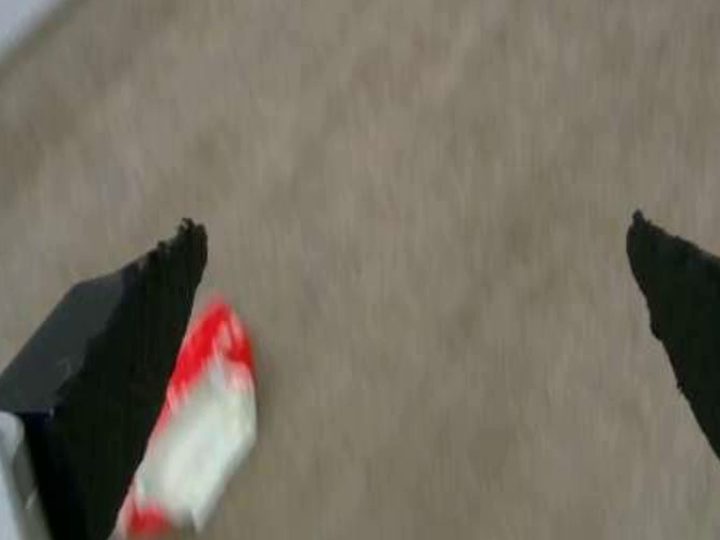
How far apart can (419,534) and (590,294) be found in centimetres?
22.0

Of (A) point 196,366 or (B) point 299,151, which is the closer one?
(A) point 196,366

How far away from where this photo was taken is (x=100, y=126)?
59.8cm

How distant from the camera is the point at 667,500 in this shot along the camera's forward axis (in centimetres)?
39.8

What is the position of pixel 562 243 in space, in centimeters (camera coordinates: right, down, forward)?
(19.3, -2.0, 48.7)

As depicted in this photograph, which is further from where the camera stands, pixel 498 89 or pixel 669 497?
pixel 498 89

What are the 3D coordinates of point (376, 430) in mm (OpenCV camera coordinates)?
(14, 100, 440)

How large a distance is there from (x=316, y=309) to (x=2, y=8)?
1.569 feet

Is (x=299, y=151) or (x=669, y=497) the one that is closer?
(x=669, y=497)

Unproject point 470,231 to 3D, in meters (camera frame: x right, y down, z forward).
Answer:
(0.108, -0.029, 0.499)

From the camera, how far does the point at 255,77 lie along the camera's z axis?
603 millimetres

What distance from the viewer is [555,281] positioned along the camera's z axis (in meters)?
0.473

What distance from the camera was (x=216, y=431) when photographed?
1.395 ft

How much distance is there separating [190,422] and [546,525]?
0.935 feet

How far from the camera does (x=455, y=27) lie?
0.602 m

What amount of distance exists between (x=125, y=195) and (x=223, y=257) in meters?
0.131

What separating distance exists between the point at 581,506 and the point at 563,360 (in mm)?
90

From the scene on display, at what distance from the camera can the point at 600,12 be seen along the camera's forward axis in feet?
1.941

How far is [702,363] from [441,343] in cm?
36.5

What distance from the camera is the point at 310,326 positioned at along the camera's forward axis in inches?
18.86

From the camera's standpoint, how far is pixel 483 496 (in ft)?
1.352
